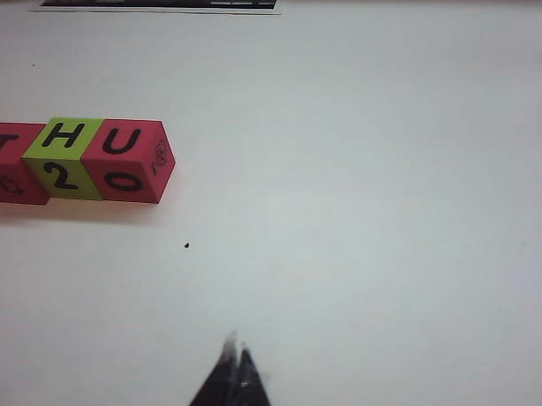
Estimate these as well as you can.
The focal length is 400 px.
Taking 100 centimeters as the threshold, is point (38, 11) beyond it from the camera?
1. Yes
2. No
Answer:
2
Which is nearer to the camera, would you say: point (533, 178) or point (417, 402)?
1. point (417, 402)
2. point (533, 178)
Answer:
1
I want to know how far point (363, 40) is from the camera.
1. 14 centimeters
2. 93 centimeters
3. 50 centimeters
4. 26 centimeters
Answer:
3
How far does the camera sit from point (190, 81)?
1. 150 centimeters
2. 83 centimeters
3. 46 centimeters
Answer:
3
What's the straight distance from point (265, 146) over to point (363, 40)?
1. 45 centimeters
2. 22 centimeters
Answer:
2
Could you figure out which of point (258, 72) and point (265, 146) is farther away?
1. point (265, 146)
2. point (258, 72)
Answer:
2
